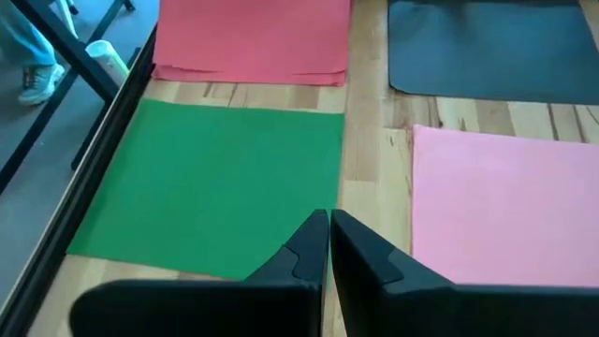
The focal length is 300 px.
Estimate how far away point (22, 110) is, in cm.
144.0
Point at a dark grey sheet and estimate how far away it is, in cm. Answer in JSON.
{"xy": [493, 51], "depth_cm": 47.0}
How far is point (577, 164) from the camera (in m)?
0.37
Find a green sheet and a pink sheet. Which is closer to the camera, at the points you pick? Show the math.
Green sheet: pixel (221, 174), depth ≈ 39.1 cm
Pink sheet: pixel (256, 40), depth ≈ 51.1 cm
Compare the depths: 39.1 < 51.1
Closer: green sheet
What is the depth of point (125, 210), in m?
0.38
